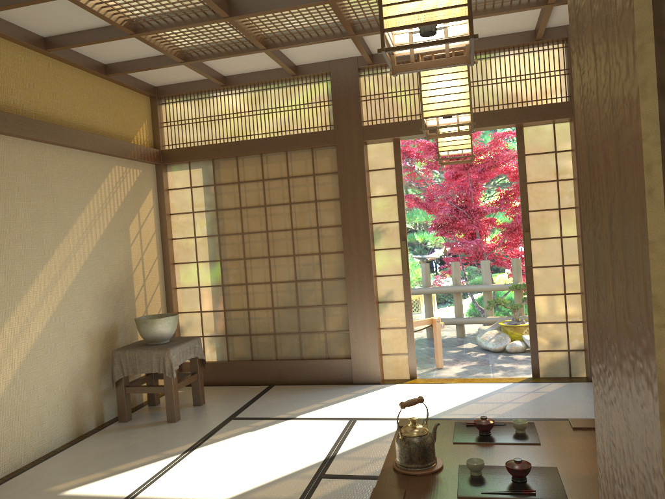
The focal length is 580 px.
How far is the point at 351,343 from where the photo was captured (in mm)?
5337

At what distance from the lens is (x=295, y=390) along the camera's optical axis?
5269 mm

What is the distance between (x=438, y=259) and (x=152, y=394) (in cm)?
735

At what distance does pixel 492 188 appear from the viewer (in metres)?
11.2

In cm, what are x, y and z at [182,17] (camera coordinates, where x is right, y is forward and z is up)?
(-103, 396, 159)

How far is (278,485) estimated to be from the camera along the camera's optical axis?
10.6ft

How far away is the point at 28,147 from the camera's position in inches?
162

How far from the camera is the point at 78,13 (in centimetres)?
386

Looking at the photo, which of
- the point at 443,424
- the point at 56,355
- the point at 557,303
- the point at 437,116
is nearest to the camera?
the point at 437,116

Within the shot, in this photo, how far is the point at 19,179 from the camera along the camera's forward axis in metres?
4.00

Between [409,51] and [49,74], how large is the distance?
3.71 meters

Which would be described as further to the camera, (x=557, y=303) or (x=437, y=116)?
(x=557, y=303)

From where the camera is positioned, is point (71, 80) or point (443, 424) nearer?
point (443, 424)

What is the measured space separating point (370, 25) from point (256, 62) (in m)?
1.27

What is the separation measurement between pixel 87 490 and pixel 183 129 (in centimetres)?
354

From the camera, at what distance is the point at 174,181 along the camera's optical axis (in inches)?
228

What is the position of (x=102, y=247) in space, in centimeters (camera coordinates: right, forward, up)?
(-193, 485, 1)

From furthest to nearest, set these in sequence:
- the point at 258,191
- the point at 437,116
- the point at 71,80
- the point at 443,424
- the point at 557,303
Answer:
the point at 258,191
the point at 557,303
the point at 71,80
the point at 443,424
the point at 437,116

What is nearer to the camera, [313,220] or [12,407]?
[12,407]

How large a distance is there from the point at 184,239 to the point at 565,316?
12.1 feet

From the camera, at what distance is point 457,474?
2.41 meters

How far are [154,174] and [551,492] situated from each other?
4694 mm

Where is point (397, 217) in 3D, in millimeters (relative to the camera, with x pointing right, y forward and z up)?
(611, 5395, 301)
